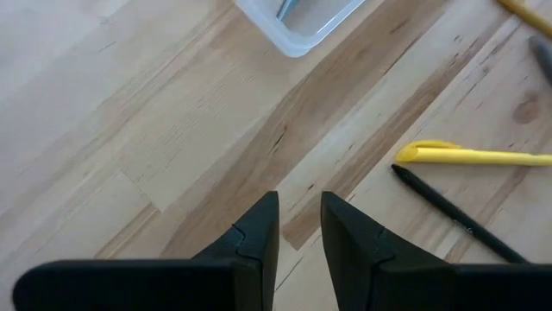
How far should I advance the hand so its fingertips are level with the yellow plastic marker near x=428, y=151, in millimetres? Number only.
106
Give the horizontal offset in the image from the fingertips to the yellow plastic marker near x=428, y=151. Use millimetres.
right by 105
